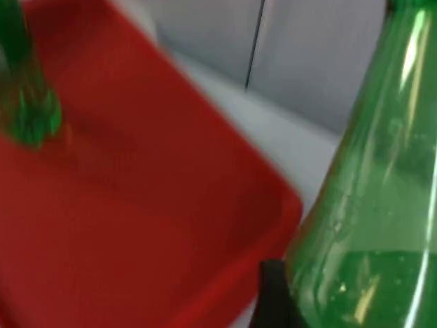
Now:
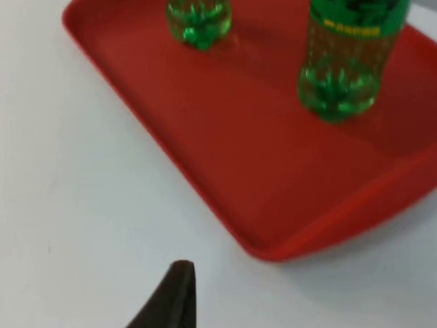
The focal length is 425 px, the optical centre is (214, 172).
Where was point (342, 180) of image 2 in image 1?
[157, 287]
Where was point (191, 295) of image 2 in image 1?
on the gripper
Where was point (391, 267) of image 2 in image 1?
out of view
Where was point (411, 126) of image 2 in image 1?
[226, 226]
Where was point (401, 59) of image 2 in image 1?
[226, 152]
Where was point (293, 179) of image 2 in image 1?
[110, 287]
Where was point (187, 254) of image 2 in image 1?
out of view
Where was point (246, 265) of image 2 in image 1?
out of view
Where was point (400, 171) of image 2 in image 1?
[207, 280]
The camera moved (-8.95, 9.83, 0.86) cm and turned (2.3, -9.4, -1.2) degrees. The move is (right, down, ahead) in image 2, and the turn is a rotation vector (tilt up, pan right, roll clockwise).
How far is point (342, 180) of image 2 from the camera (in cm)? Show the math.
Same point in image 1: (157, 287)
Lens distortion: small
With the camera's turn undone = (157, 287) rotated by (-2.3, 9.4, 1.2) degrees = (224, 304)
Shift in y = 304 - 180 = 124 px
Pixels from centre = 304 - 172 = 132 px
Depth = (focal length * move down - pixels from centre * move ahead) / shift = (425 * 9.83 - 132 * 0.86) / 124 = (4177.75 - 113.52) / 124 = 4064.23 / 124 = 32.8 cm
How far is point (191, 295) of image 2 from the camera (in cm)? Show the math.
Same point in image 1: it moves with the camera, so can't triangulate
Estimated depth ≈ 9.7 cm
